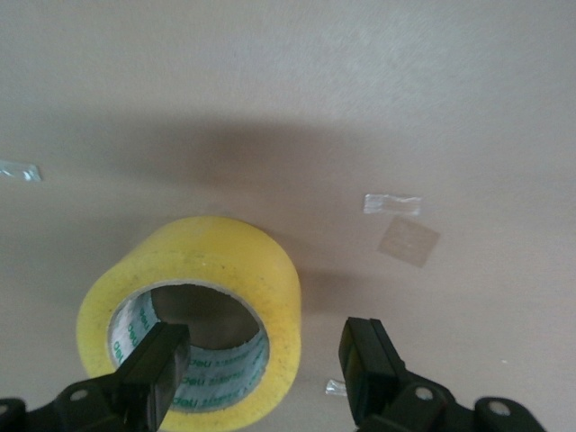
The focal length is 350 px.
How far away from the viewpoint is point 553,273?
201 millimetres

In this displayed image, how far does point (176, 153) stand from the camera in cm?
18.8

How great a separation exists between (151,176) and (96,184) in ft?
0.106

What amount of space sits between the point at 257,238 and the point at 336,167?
57 millimetres

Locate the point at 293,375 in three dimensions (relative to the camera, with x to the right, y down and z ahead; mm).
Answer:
(2, 79, 172)

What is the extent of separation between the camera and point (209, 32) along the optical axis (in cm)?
16.9

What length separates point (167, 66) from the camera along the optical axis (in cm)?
17.4

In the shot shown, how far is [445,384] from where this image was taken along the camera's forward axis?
0.229 metres

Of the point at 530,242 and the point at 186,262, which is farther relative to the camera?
the point at 530,242

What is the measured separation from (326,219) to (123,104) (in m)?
0.124

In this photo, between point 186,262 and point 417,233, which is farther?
point 417,233

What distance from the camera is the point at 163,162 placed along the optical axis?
0.622 ft

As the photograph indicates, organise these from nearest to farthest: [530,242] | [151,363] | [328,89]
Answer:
[151,363], [328,89], [530,242]

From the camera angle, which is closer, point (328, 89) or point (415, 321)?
point (328, 89)

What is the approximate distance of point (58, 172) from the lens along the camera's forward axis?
194 mm

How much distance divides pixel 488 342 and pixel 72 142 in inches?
10.74

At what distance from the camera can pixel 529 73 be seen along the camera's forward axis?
169 millimetres

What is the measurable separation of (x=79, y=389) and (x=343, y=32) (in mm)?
177

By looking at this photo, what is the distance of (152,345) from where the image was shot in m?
0.133

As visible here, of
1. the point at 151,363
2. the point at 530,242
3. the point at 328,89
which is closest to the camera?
the point at 151,363

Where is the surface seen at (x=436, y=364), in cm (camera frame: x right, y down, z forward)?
(9.4, 9.6, 22.4)

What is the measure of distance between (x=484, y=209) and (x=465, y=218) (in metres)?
0.011

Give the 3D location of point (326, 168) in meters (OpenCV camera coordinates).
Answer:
(0.019, -0.026, 0.187)
